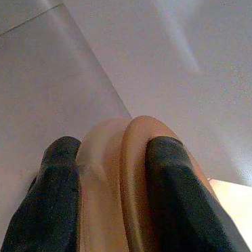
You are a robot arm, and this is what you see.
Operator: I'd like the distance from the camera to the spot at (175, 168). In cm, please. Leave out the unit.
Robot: 7.2
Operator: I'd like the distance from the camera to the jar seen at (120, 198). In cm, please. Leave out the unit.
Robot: 7.6
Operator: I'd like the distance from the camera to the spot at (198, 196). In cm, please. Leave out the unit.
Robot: 6.4
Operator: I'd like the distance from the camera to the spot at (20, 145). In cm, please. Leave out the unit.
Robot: 65.3
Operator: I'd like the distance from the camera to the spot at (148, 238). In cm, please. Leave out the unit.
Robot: 6.7
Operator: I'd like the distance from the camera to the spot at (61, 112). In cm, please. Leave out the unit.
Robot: 69.2
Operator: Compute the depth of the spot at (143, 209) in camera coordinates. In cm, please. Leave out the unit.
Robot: 7.3
